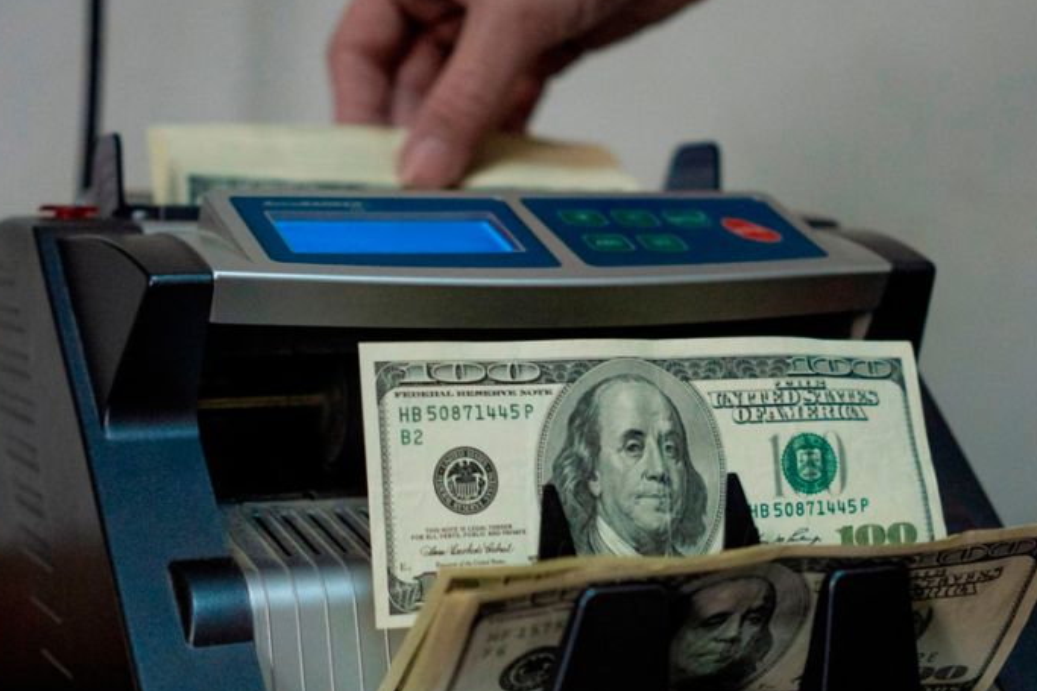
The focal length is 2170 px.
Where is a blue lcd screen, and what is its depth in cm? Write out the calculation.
Position in the image: (392, 233)
Edge pixels: (277, 231), (523, 246)
Span in the image = √((523 − 277)² + (246 − 231)²) = 246 px
True span ≈ 6.6 cm
Distance = focal length × true span / span in the image = 2170 × 6.6 / 246 = 58.2 cm
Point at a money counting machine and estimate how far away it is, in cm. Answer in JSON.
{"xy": [267, 547], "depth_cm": 54.7}
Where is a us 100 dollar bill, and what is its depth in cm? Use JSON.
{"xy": [708, 634], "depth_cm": 52.5}
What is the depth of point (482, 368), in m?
0.555
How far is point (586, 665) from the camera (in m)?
0.497
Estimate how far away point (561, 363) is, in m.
0.562
